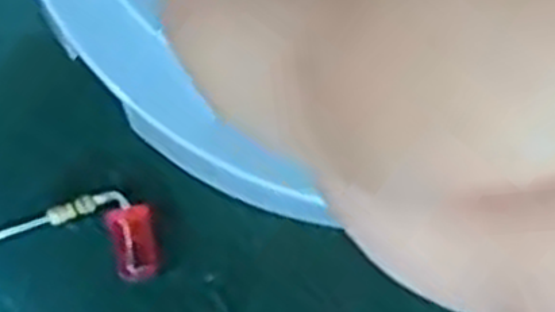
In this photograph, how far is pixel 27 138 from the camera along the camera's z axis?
0.134 metres

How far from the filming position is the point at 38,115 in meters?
0.134

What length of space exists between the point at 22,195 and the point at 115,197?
0.51 inches

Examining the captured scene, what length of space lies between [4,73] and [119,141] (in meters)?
0.018

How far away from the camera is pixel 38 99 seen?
13.4 cm

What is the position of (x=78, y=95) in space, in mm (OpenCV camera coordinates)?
(-26, -8, 135)

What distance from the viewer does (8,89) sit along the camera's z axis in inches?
5.30

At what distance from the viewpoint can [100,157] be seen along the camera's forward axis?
0.437ft

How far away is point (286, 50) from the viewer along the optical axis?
75 mm

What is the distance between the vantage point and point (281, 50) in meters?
0.075

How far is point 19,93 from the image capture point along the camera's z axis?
13.5 cm

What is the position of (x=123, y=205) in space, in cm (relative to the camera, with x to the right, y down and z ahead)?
(-1.9, 0.6, 12.8)

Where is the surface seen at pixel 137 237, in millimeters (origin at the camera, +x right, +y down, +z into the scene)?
(-17, 10, 128)

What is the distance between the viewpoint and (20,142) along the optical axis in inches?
5.25
